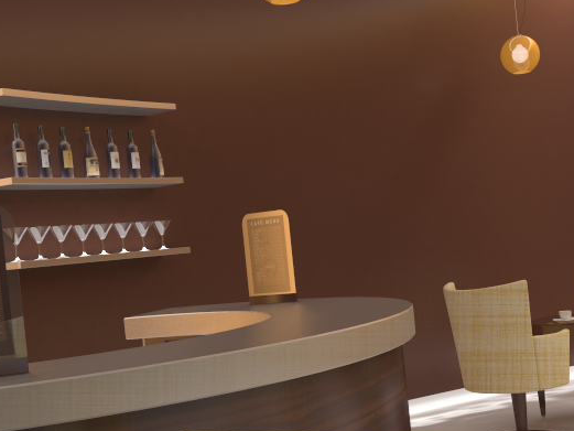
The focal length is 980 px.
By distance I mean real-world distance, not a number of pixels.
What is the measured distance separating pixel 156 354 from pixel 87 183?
2.98m

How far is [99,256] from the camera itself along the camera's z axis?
5388mm

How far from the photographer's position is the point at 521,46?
7305 millimetres

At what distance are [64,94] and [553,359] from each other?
10.6 feet

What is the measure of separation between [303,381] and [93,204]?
11.0 feet

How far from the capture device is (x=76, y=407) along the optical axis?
7.26 feet

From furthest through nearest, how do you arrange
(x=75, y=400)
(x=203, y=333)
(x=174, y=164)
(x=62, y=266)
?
(x=174, y=164) > (x=62, y=266) > (x=203, y=333) > (x=75, y=400)

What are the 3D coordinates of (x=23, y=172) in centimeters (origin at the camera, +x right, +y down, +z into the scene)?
(-135, -22, 513)

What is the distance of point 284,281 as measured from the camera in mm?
4365

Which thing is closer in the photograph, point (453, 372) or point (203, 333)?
point (203, 333)

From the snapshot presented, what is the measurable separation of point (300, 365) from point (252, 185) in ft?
13.7

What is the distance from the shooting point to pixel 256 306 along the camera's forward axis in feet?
14.0

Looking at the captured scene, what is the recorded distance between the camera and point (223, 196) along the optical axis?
21.3 ft

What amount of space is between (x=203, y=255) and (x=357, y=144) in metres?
1.63

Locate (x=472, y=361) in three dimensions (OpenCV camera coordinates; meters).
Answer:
(1.12, 0.88, 5.85)

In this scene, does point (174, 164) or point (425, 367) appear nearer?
point (174, 164)

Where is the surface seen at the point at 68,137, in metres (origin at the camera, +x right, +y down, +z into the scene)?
(-1.23, -0.44, 5.63)

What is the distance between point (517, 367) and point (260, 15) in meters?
2.99

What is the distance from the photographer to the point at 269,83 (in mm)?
6852

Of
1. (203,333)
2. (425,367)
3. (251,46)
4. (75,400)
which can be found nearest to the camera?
(75,400)

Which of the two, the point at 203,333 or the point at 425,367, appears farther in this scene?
the point at 425,367

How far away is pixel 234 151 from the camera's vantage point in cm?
659

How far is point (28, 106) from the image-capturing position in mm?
5362
